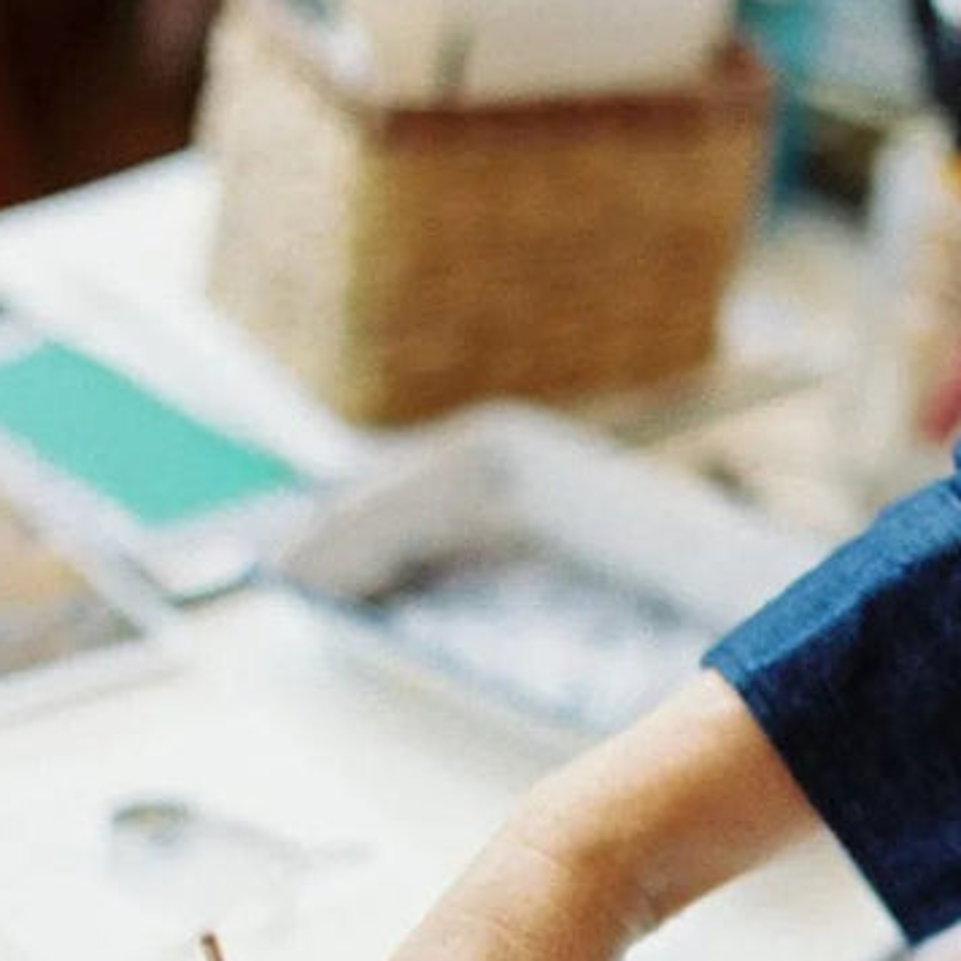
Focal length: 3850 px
Operator: Which is the more faraway one, the woven wicker basket near column 468, row 225 or the shirt cuff near column 924, row 708?
Robot: The woven wicker basket is more distant.
Operator: What's the camera's distance to the spot at column 260, row 738, in m? No need to be exact.
Robot: 1.3 m.
Operator: distance from camera to the spot at column 325, row 778, in m? No need to be exact.
Robot: Its depth is about 1.2 m.
Operator: what's the real distance the woven wicker basket near column 468, row 225 to the shirt cuff near column 924, row 708
Answer in m. No need to be exact.
Robot: My estimate is 0.4 m.
Operator: Given 0.5 m, is the spot at column 284, row 708 nearer the camera than that?
Robot: no
